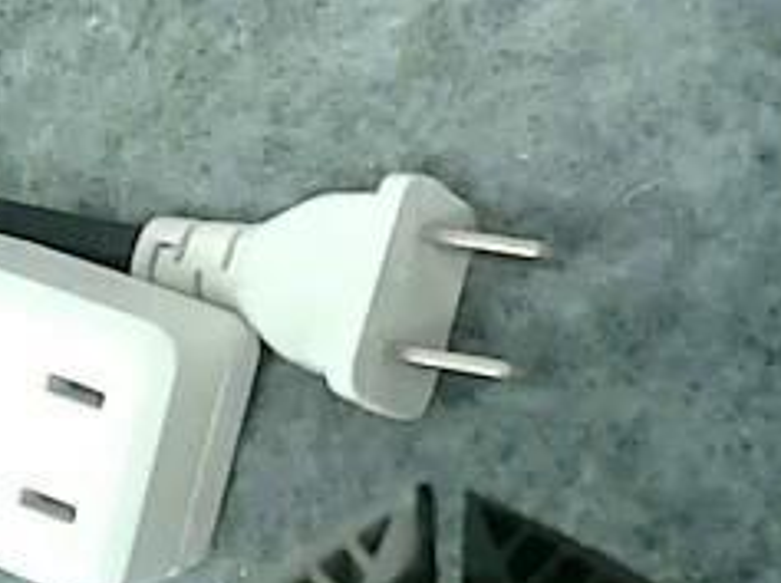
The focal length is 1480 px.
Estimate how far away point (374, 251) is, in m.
0.149
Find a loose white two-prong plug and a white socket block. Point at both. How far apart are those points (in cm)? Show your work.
Loose white two-prong plug: at (347, 298), depth ≈ 14.9 cm
White socket block: at (1, 403), depth ≈ 15.1 cm
Gap in the image plane ≈ 3.7 cm
Depth gap = 15.1 - 14.9 = 0.2 cm
Straight-line distance = √(gap in the image plane² + depth gap²) = √(3.7² + 0.2²) = 3.7 cm
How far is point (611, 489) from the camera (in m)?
0.152
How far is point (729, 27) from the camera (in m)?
0.157
